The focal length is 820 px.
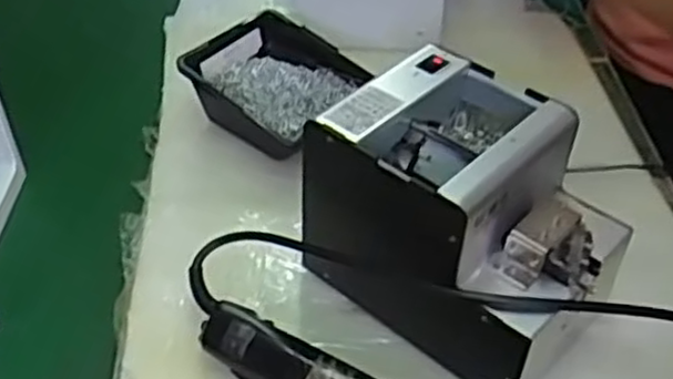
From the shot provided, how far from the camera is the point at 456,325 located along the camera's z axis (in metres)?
0.504

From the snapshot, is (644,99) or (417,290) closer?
(417,290)

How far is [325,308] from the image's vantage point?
58.3cm

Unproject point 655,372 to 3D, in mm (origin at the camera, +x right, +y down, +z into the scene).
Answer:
(210, 121, 546)

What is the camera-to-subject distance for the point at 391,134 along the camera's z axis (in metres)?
0.548

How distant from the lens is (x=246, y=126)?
2.231 ft

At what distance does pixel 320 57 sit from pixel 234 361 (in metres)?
0.315

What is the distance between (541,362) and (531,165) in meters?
0.136

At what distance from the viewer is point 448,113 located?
0.578 metres

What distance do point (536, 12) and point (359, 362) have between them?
0.487 m

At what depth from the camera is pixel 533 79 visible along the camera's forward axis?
0.783 m

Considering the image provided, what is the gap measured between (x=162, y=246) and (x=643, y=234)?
1.199 ft

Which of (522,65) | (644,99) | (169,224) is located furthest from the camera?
(644,99)

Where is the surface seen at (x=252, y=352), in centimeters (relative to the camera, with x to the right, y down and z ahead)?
(-5.3, 10.3, 51.8)

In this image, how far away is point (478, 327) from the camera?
1.618ft

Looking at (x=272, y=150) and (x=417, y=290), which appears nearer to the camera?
(x=417, y=290)

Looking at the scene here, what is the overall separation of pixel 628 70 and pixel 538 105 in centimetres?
49.0

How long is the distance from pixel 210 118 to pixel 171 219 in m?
0.114

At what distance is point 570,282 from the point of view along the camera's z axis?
1.661 feet

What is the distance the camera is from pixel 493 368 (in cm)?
50.5

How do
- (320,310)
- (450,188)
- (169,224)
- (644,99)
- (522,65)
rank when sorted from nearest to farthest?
(450,188) < (320,310) < (169,224) < (522,65) < (644,99)

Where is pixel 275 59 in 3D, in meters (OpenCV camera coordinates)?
(-0.055, -0.118, 0.746)

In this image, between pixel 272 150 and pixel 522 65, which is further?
pixel 522 65
